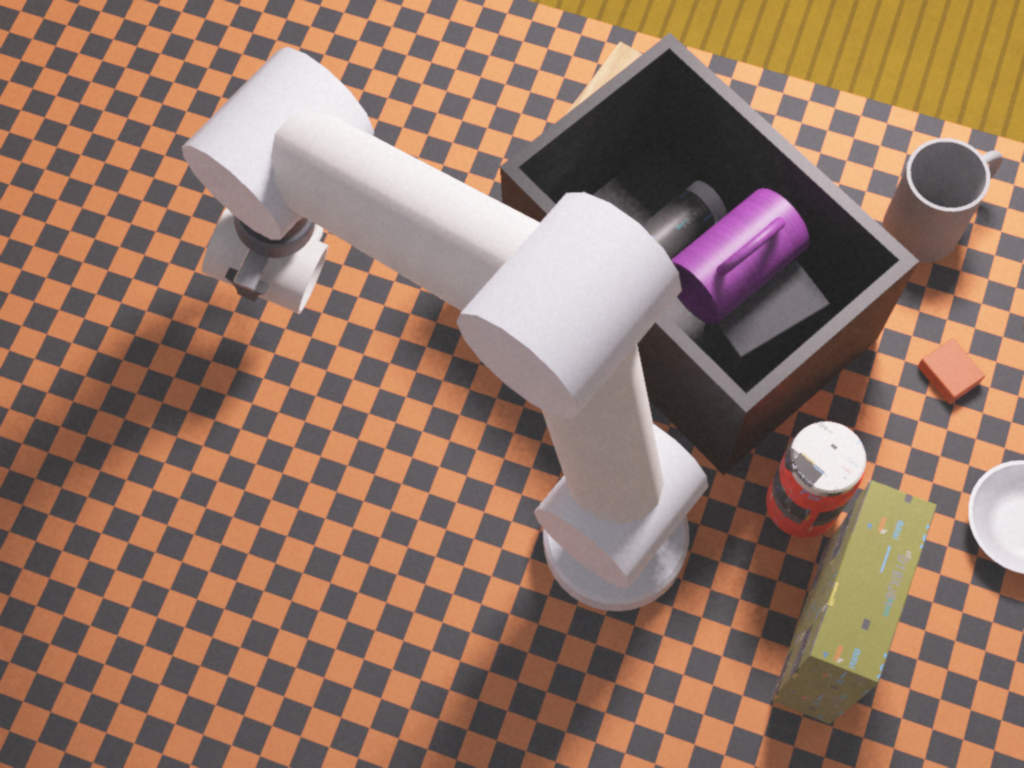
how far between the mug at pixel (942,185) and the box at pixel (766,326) 0.26 m.
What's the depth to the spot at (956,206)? 1.43 m.
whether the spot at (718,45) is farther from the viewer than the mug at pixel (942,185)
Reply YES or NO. YES.
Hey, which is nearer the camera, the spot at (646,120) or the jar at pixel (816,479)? The jar at pixel (816,479).
